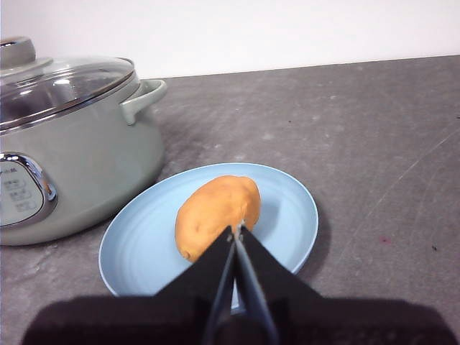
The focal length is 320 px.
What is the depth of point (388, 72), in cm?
61.9
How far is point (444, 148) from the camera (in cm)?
37.8
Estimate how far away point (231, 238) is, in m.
0.115
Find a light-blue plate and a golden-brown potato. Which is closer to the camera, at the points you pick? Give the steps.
Light-blue plate: at (140, 245), depth ≈ 31.6 cm
Golden-brown potato: at (218, 213), depth ≈ 26.4 cm
Compare the depths: 26.4 < 31.6
Closer: golden-brown potato
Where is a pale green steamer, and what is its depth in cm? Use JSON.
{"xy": [79, 172], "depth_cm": 31.2}
